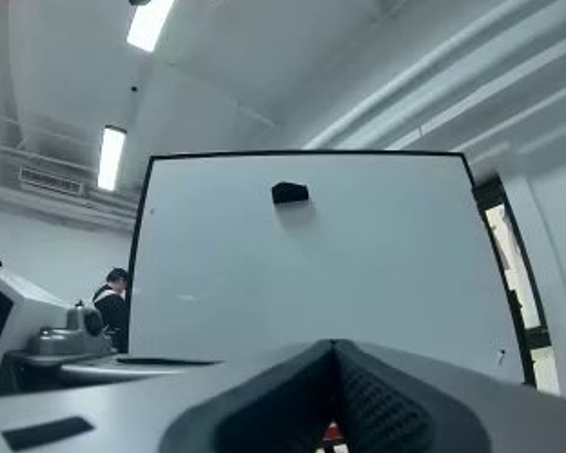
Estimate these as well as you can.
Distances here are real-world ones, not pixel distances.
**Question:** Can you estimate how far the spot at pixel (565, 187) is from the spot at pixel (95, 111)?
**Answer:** Best guess: 419.7 centimetres.

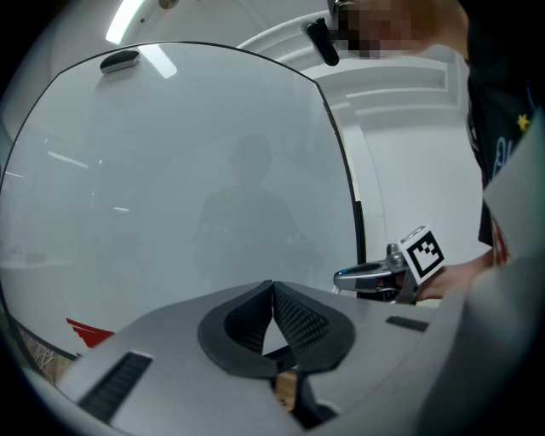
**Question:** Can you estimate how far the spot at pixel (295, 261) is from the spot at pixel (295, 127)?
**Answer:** Best guess: 32.1 centimetres.

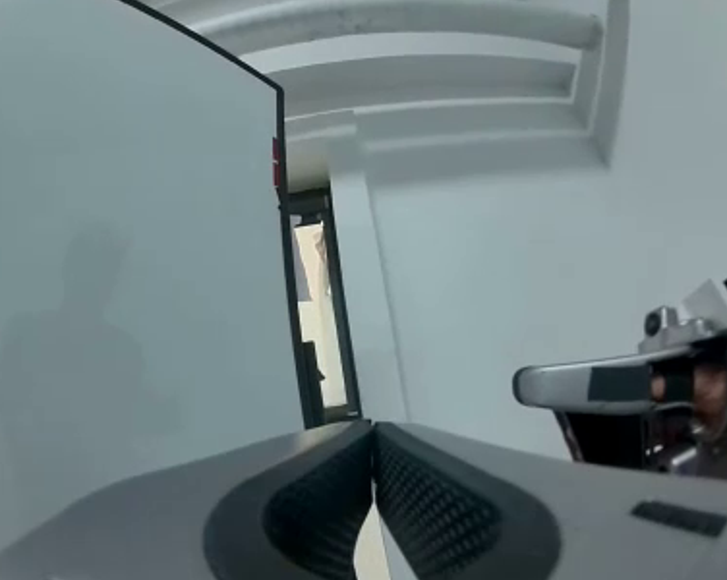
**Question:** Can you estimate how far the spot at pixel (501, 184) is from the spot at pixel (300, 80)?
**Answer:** Best guess: 78.2 centimetres.

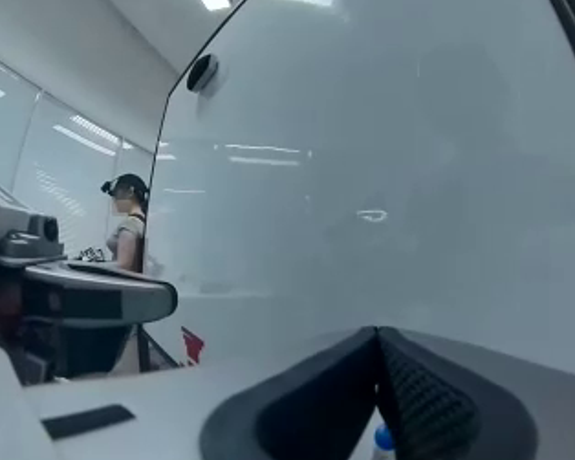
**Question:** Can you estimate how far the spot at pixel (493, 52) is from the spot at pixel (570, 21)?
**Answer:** Best guess: 6.6 centimetres.

